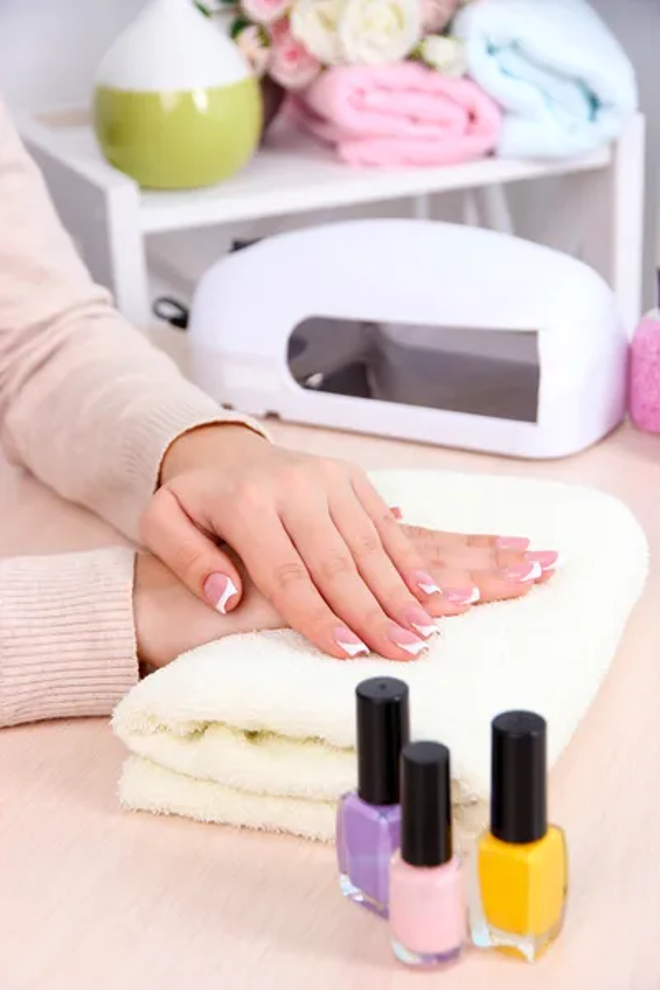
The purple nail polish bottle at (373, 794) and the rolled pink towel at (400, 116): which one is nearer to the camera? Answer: the purple nail polish bottle
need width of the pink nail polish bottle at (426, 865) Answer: roughly 2.4 centimeters
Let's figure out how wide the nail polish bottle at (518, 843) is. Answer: roughly 3.0 centimeters
